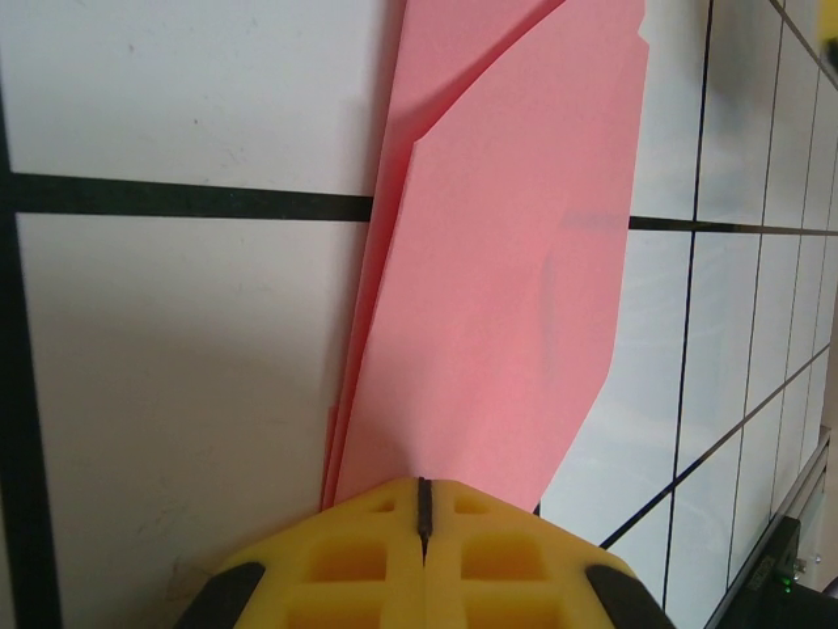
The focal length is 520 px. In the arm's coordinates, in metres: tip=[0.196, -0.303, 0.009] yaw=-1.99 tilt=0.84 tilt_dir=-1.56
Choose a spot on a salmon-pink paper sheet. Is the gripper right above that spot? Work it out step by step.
Salmon-pink paper sheet: pixel (481, 343)
Going straight down, the gripper lands at: (408, 498)
Offset right in the image ≈ 0.019 m
Offset up in the image ≈ 0.027 m
Image right, in the arm's axes = (cos(yaw), sin(yaw)) = (cos(-1.99), sin(-1.99)) = (-0.407, -0.913)
Image up, in the arm's axes = (-sin(yaw), cos(yaw)) = (0.913, -0.407)
Move = offset right · image right + offset up · image up = 0.019 · (-0.407, -0.913) + 0.027 · (0.913, -0.407) = (0.017, -0.028) m
Goal = tip + move = (0.196, -0.303) + (0.017, -0.028) = (0.213, -0.331) m
Length of the move = √(0.017² + (-0.028)²) = 0.033 m
Lined up (within 0.02 m)? 0.033 ≥ 0.02, so no
